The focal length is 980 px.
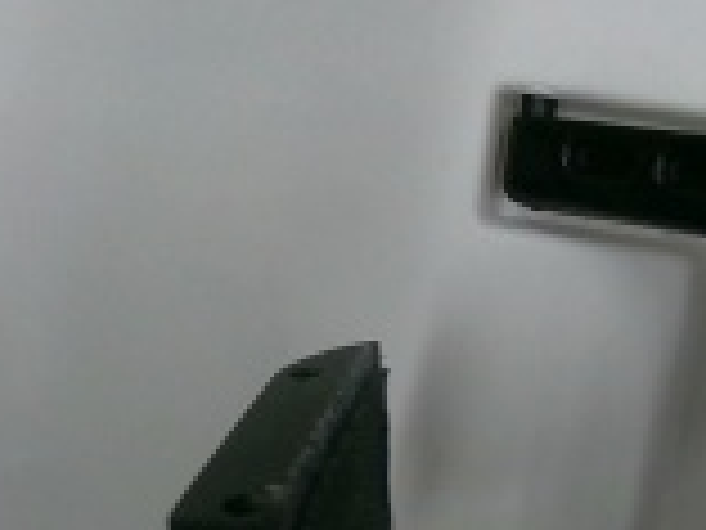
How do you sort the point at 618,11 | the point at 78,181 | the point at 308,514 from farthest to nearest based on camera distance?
the point at 78,181 → the point at 618,11 → the point at 308,514

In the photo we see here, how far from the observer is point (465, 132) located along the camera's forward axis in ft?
0.405

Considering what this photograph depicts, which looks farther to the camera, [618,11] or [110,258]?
[110,258]

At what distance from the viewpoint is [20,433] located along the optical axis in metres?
0.163

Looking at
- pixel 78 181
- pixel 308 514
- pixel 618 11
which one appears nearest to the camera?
pixel 308 514

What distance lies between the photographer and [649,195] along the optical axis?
0.342 feet

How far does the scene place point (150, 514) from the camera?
160 mm

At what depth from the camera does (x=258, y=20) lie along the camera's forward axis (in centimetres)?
14.4

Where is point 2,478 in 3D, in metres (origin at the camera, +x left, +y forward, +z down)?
(0.054, 0.164, 0.034)

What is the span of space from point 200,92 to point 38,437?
0.195 feet

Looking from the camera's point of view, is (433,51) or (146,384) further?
(146,384)

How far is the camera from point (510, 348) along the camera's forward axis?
125 millimetres

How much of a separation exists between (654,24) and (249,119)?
0.061 metres

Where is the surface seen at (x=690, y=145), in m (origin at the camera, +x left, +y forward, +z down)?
(-0.036, 0.101, -0.013)

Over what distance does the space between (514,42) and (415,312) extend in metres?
0.036

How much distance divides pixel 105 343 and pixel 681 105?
93mm

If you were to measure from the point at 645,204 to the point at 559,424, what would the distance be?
0.114ft

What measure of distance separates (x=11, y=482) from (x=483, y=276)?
0.086m

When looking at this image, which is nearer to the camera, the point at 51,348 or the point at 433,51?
the point at 433,51

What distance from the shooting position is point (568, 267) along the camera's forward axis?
0.122 metres

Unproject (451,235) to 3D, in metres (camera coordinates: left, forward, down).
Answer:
(-0.013, 0.126, -0.004)

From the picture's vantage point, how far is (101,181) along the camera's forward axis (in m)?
0.155

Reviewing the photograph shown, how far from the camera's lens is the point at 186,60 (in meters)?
0.151
